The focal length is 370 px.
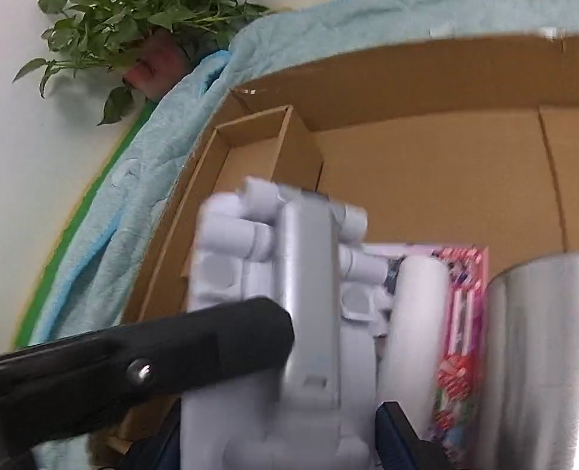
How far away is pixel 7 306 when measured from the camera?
532 millimetres

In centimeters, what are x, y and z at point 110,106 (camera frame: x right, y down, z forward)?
(-39.8, -31.2, 73.1)

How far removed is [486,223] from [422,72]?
14.2 cm

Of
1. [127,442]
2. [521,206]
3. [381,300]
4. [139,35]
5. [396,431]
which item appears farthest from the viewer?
[139,35]

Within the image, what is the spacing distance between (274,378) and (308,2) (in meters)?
0.837

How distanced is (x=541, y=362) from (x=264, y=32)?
738mm

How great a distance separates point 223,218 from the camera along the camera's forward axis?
106 millimetres

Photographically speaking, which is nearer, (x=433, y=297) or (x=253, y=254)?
(x=253, y=254)

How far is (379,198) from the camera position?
275mm

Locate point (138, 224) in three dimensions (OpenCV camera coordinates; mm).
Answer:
(-171, -17, 393)

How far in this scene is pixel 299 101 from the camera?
32.9cm

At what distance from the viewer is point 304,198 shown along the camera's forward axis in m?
0.112

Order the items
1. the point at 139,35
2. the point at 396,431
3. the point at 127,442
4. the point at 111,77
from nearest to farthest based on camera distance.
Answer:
the point at 396,431
the point at 127,442
the point at 139,35
the point at 111,77

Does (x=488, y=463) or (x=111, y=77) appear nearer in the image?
(x=488, y=463)

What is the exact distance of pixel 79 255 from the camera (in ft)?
1.319

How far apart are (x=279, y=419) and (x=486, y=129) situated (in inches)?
11.06

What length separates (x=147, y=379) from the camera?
65 mm

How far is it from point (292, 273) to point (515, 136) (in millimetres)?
250

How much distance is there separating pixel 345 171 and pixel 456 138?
3.93 inches

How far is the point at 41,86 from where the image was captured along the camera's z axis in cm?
56.6

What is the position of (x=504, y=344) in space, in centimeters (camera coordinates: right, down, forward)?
(7.8, 3.6, 11.1)

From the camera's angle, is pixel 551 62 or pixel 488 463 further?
pixel 551 62

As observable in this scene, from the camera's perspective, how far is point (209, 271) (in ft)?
0.335
